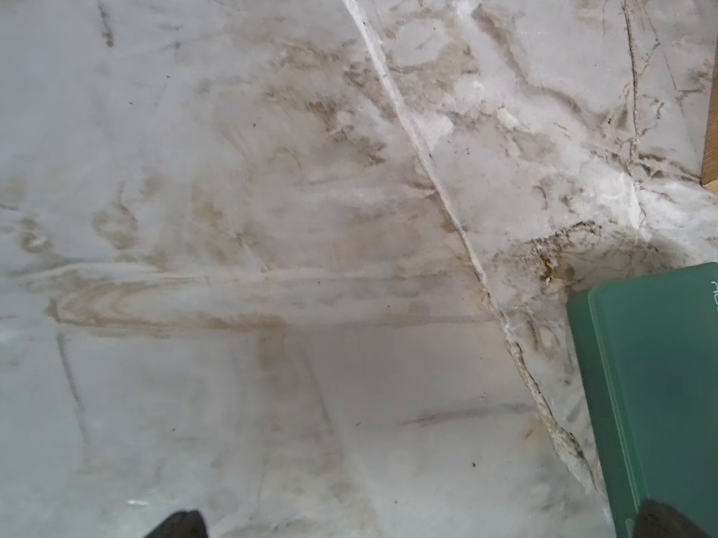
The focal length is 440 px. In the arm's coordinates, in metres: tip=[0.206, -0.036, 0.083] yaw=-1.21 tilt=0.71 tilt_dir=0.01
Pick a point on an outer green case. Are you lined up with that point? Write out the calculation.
Outer green case: pixel (660, 349)
Spot straight below the gripper: (364, 460)
Offset right in the picture ≈ 0.116 m
Offset up in the picture ≈ 0.039 m
Picture right, in the arm's axes = (cos(yaw), sin(yaw)) = (cos(-1.21), sin(-1.21)) = (0.353, -0.936)
Picture up, in the arm's axes = (-sin(yaw), cos(yaw)) = (0.936, 0.353)
Move = offset right × picture right + offset up × picture up = 0.116 × (0.353, -0.936) + 0.039 × (0.936, 0.353) = (0.077, -0.095) m
Goal = tip + move = (0.206, -0.036) + (0.077, -0.095) = (0.283, -0.131) m
Distance to move = √(0.077² + (-0.095)²) = 0.122 m
Lined up (within 0.02 m)? 0.122 ≥ 0.02, so no
